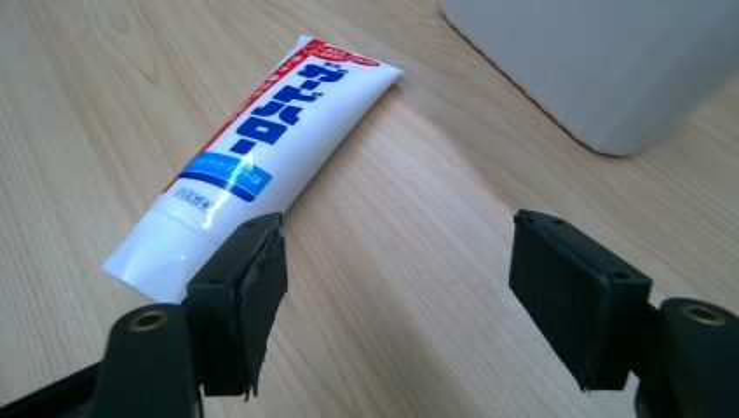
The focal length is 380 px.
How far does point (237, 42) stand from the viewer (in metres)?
0.220

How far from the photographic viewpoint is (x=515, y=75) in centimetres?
19.8

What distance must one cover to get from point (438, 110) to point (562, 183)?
2.77 inches

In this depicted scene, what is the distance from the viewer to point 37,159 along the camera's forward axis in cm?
18.4

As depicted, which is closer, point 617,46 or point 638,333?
point 638,333

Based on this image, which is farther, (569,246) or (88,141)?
(88,141)

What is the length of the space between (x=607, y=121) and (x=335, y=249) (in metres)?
0.131

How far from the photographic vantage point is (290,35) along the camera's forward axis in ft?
0.730

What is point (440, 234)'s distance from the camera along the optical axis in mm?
167

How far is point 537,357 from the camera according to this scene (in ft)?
0.473

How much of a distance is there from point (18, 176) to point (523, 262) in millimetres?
225

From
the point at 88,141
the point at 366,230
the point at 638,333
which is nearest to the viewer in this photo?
the point at 638,333

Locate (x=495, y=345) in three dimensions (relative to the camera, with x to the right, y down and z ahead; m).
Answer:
(0.049, 0.053, 0.146)

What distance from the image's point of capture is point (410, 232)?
167 millimetres

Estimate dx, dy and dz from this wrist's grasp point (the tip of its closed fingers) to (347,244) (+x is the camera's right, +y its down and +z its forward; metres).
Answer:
(-0.018, 0.009, 0.052)

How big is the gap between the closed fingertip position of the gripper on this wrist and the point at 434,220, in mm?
61

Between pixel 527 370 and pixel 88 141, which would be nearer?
pixel 527 370

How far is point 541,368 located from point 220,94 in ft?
0.651

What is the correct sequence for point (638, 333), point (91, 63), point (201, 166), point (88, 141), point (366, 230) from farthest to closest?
point (91, 63) > point (88, 141) > point (366, 230) > point (201, 166) > point (638, 333)

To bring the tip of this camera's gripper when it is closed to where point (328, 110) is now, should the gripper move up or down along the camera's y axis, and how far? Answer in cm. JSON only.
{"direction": "up", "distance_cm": 5.0}

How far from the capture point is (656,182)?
17.9 cm

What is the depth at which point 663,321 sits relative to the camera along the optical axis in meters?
0.063

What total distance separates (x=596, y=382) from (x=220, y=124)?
0.187 m

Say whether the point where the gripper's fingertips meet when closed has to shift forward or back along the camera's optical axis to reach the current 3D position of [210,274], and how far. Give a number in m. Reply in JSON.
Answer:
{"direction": "back", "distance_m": 0.045}

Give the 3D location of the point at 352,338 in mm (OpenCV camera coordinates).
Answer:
(-6, 51, 147)

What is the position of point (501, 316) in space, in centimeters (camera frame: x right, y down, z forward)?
(5.3, 4.3, 15.1)

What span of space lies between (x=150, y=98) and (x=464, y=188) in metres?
0.171
